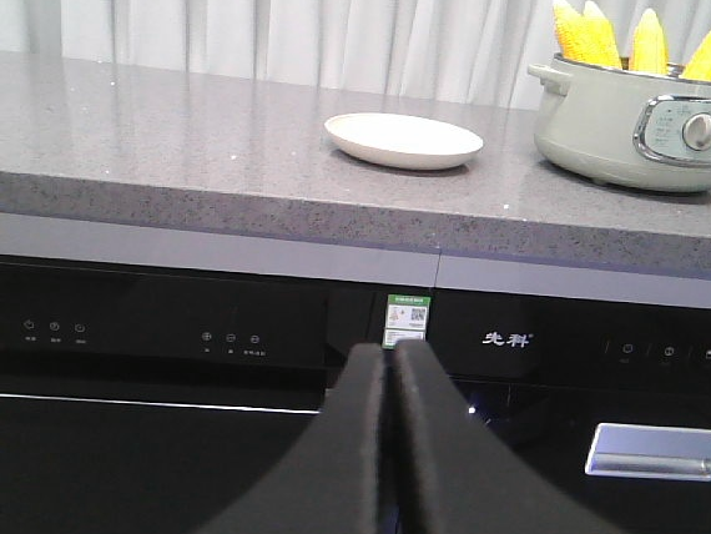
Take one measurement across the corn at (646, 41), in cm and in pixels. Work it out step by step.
Actual size ≈ 4.3 cm
Edge pixels: (633, 41), (666, 41)
Size in the image = 666 - 633 = 33 px
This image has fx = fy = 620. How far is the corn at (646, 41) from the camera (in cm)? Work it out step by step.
Distance from the camera = focal length * actual size / size in the image = 620 * 4.3 / 33 = 80.8 cm
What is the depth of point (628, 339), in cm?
67.8
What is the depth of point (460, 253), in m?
0.624
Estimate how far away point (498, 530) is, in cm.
6.1
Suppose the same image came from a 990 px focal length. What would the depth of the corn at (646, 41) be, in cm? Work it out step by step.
Distance from the camera = focal length * actual size / size in the image = 990 * 4.3 / 33 = 129.0 cm
